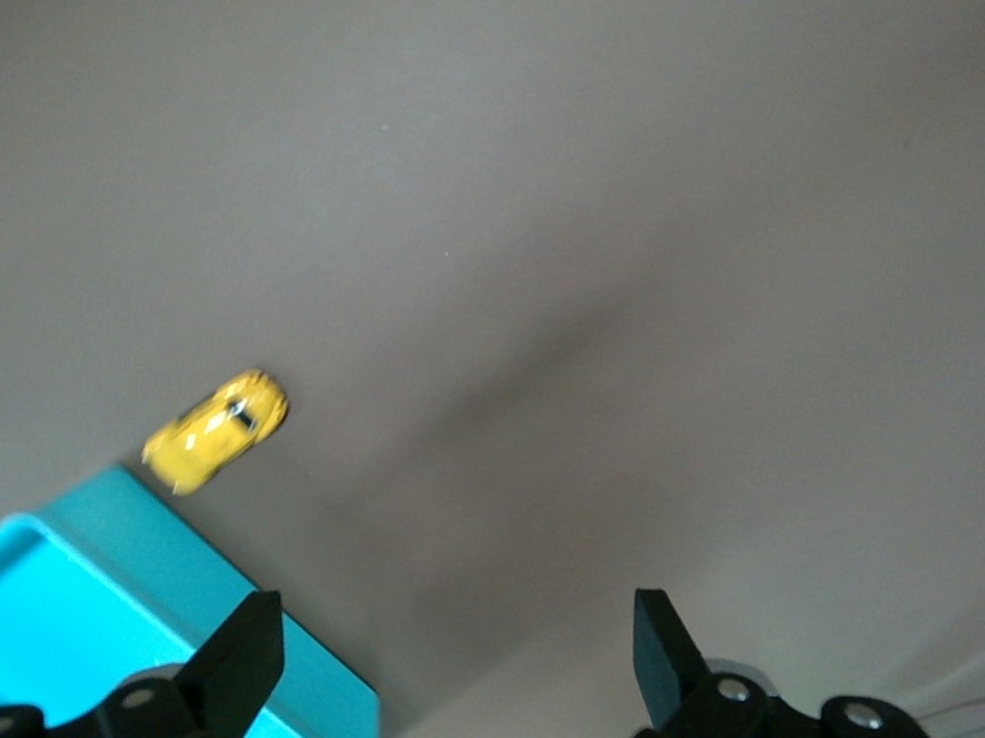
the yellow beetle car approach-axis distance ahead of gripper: 0.259 m
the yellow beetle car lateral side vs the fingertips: left
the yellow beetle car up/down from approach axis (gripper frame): up 0.003 m
